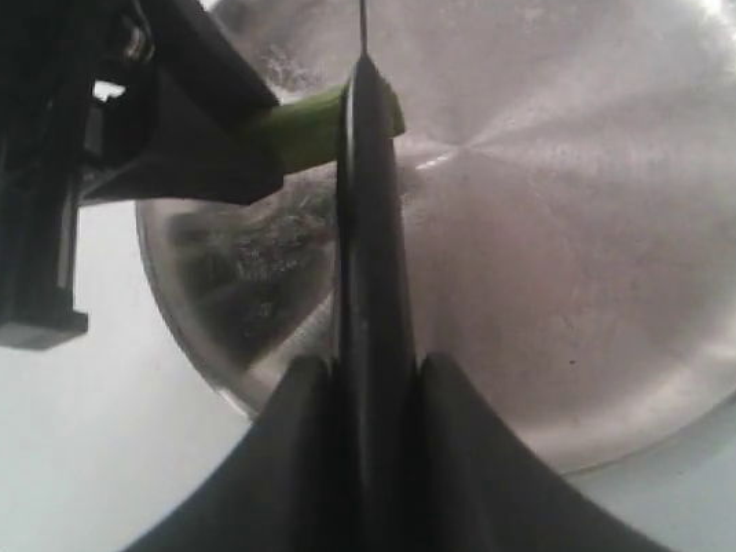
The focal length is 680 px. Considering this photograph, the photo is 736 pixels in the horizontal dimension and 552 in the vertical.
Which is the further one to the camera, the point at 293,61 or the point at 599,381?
the point at 293,61

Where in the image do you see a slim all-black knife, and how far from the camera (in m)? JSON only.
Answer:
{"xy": [373, 227], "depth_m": 0.123}

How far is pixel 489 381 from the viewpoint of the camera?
0.755ft

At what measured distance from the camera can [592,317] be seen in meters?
0.23

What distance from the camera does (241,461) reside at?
0.08 meters

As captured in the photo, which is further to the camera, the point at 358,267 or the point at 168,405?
the point at 168,405

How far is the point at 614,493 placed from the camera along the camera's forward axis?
0.21m

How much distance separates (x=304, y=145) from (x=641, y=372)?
0.432 feet

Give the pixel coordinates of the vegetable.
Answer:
(312,124)

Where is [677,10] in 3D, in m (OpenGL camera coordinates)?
(0.126, 0.108, -0.277)

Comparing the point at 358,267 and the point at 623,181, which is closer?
the point at 358,267

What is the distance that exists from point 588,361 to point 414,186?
0.09 metres

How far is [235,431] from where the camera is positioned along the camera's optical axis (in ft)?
0.79

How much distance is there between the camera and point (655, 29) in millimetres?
274

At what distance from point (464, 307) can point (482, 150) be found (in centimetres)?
6.5

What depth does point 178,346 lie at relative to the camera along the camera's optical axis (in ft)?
0.84

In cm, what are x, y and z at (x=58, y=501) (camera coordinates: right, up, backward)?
(-10.8, -7.9, -24.0)

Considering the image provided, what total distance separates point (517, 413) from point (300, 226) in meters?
0.10

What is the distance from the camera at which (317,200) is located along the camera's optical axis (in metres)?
0.26
